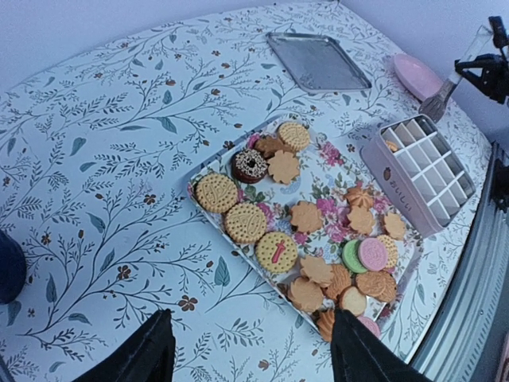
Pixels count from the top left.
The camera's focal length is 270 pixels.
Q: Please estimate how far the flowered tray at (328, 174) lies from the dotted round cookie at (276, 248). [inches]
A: 5.5 in
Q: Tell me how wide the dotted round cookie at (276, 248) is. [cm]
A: 4.7 cm
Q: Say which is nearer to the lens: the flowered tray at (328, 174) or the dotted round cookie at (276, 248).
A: the dotted round cookie
